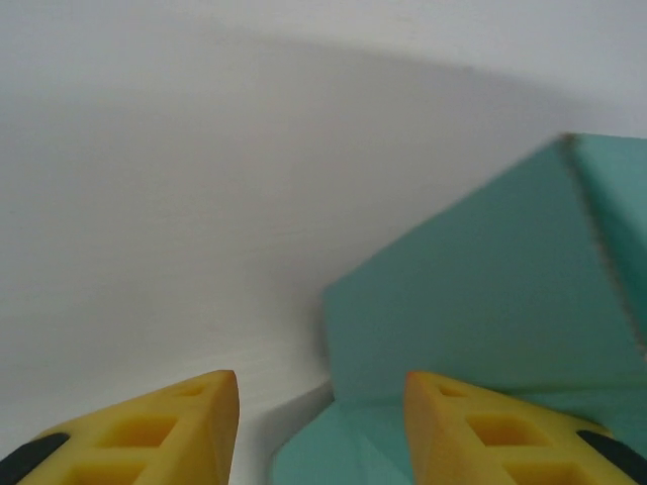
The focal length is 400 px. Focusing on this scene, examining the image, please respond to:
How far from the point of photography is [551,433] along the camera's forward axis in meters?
0.063

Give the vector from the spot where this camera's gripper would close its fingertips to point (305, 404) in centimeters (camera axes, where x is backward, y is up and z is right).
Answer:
(-6.0, -2.8, -0.7)

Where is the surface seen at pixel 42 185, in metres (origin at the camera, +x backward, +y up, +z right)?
(-0.128, 0.019, -0.090)

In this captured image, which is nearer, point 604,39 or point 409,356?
point 409,356

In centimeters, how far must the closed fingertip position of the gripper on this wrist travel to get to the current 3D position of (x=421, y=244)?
4.3

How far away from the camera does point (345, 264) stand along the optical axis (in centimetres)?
16.9

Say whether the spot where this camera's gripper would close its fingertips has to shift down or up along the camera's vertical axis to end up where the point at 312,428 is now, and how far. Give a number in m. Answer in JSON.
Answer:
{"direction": "down", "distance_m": 0.036}

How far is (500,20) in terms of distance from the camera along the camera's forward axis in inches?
9.24

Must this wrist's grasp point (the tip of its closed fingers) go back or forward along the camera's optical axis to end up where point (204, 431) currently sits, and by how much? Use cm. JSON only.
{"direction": "back", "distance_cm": 2.5}

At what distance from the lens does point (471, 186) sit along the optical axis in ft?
0.674

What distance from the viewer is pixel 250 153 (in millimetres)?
158

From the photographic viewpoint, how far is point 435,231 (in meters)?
0.097

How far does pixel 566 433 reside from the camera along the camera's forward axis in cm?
6.3

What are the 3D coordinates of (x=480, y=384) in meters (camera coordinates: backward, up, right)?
(-0.084, -0.030, 0.035)

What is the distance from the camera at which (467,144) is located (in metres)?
0.208

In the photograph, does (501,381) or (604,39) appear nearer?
(501,381)

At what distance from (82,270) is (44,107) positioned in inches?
2.21

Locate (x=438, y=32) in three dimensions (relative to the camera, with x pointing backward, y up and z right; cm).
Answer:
(-21.2, 11.3, 6.4)

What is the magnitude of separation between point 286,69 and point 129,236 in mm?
96

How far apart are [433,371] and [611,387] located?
1.62 inches

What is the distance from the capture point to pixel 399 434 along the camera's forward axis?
126mm

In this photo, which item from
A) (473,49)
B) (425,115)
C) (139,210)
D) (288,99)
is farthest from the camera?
(473,49)

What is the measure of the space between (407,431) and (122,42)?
0.521ft

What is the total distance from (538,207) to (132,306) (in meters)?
0.123

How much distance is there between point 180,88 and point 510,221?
0.129m

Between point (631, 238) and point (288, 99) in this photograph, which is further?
point (288, 99)

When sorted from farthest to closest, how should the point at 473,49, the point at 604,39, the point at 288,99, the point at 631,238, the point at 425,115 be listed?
the point at 604,39
the point at 473,49
the point at 425,115
the point at 288,99
the point at 631,238
